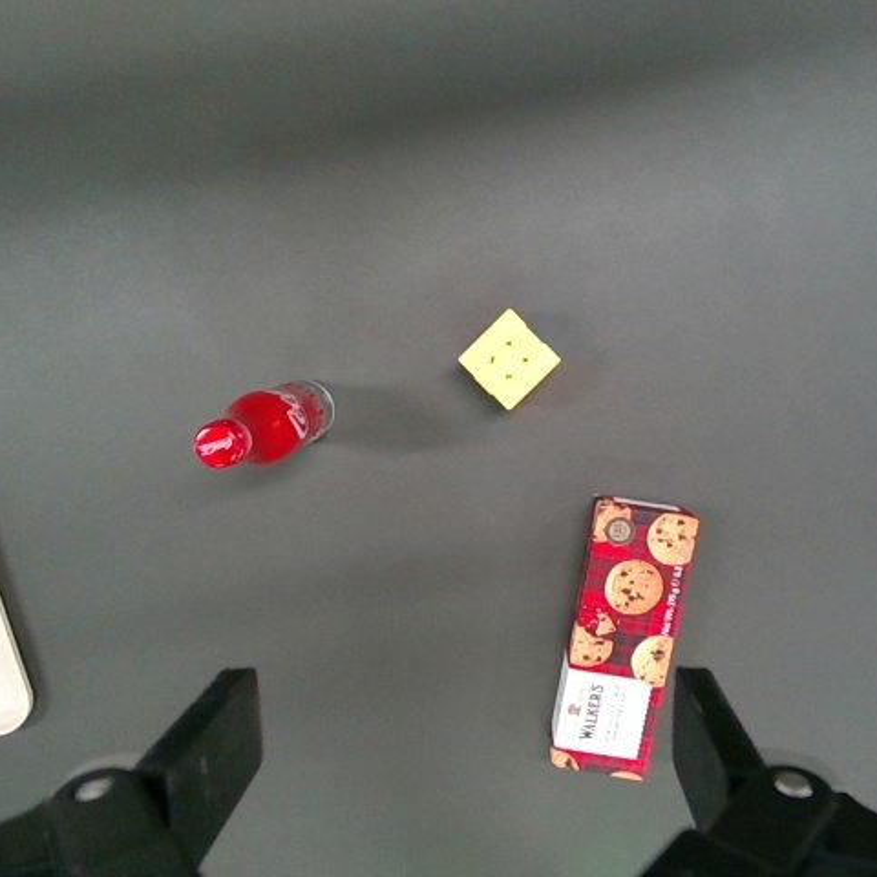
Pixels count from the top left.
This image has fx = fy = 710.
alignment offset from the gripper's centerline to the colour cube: Right: 1 cm and up: 6 cm
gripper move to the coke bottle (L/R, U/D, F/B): Left: 15 cm, up: 3 cm and forward: 31 cm
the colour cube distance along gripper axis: 40 cm
